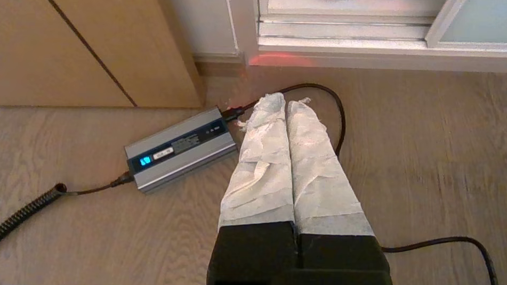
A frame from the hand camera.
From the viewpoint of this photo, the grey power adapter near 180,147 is 75.1 cm away.
